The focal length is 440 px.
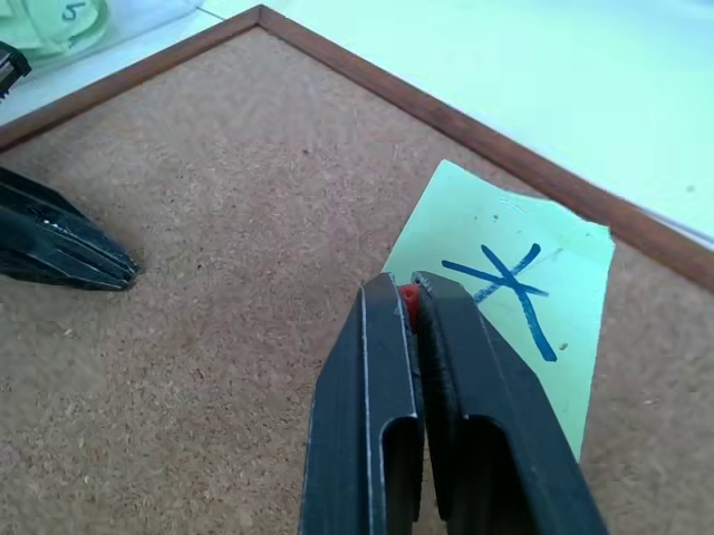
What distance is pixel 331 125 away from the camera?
8.90 inches

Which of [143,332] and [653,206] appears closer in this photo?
[143,332]

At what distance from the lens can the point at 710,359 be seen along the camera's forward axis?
14.7 cm

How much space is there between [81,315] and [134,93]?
145 mm

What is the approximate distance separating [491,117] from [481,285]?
11.6cm

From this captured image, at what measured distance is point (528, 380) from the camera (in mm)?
65

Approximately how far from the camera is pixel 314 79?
0.250 meters

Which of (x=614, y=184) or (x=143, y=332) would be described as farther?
(x=614, y=184)

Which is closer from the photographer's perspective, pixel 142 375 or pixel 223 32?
pixel 142 375

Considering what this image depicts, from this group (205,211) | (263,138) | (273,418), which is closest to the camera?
(273,418)

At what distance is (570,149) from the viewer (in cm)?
22.2

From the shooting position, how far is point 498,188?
0.642ft

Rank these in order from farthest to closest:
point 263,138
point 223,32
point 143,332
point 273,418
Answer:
point 223,32
point 263,138
point 143,332
point 273,418

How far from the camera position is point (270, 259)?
0.589 ft

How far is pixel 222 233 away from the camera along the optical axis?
0.188 meters

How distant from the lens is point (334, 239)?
18.4 centimetres

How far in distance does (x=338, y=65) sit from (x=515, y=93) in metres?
0.104

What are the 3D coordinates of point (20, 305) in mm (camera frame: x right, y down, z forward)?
(-130, 16, 172)

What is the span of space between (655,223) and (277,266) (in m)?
0.155

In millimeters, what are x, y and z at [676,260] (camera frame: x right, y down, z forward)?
(128, -2, 169)

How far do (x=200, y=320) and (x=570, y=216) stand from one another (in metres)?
0.157

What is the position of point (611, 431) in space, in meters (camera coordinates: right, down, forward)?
(0.082, 0.052, 0.135)

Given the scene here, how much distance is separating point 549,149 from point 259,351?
0.174 m
